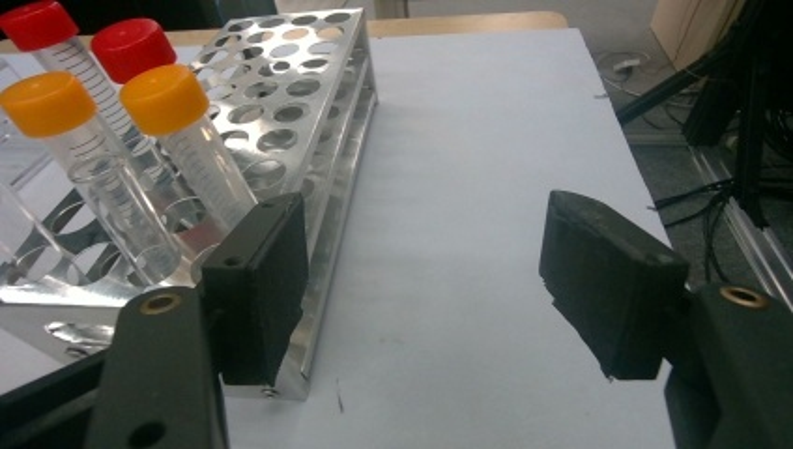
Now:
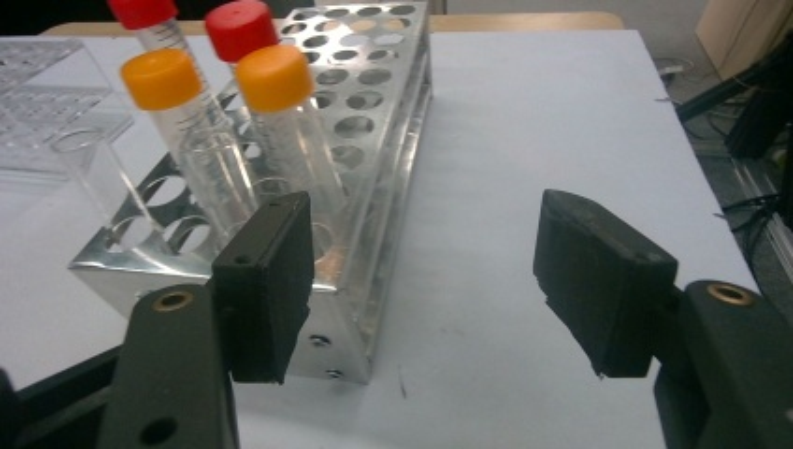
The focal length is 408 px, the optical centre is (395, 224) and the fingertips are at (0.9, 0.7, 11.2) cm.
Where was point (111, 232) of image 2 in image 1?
[14, 267]
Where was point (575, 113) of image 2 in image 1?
[518, 113]
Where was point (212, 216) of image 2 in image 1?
[120, 242]
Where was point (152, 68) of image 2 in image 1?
[34, 93]
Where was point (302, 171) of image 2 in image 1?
[214, 191]
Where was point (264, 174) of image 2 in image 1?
[173, 197]
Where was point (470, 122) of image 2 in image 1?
[415, 126]
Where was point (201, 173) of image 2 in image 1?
[104, 199]
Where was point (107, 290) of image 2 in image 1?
[17, 326]
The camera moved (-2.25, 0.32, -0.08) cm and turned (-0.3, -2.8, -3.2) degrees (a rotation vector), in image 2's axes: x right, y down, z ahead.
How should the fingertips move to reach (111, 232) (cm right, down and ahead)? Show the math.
Same point in image 1: (14, 267)
Lens distortion: small
Corrected for the turn = (14, 267) rotated by (0.3, 2.8, 3.2) degrees = (48, 243)
Parallax in x = 48 - 111 = -63 px
Pixels from centre = 48 - 395 = -347 px
Depth = (focal length × move right - pixels from centre × move ahead) / parallax = (408 × (-2.25) - (-347) × (-0.08)) / (-63) = (-918 - 27.76) / (-63) = -945.76 / (-63) = 15.0 cm
Right of the camera ≈ -10.6 cm
Down from the camera ≈ 0.3 cm
From the fingertips = (right, down, depth) - fingertips = (-10.6, 0.3, 15.0) - (0.9, 0.7, 11.2) = (-11.5, -0.4, 3.8) cm
Would the fingertips close on that exact spot? no
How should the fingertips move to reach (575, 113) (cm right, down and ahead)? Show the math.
Same point in image 1: (518, 113)
Lens distortion: small
Corrected for the turn = (518, 113) rotated by (0.3, 2.8, 3.2) degrees = (546, 117)
Parallax in x = 546 - 575 = -29 px
Pixels from centre = 546 - 395 = 151 px
Depth = (focal length × move right - pixels from centre × move ahead) / parallax = (408 × (-2.25) - 151 × (-0.08)) / (-29) = (-918 - (-12.08)) / (-29) = -905.92 / (-29) = 31.2 cm
Right of the camera = (x - centre x) × depth / focal length = (575 - 395) × 31.2 / 408 = 13.8 cm
Down from the camera = (y - centre y) × depth / focal length = (113 - 224) × 31.2 / 408 = -8.5 cm
From the fingertips = (right, down, depth) - fingertips = (13.8, -8.5, 31.2) - (0.9, 0.7, 11.2) = (12.9, -9.2, 20.0) cm
Would the fingertips close on that exact spot? no
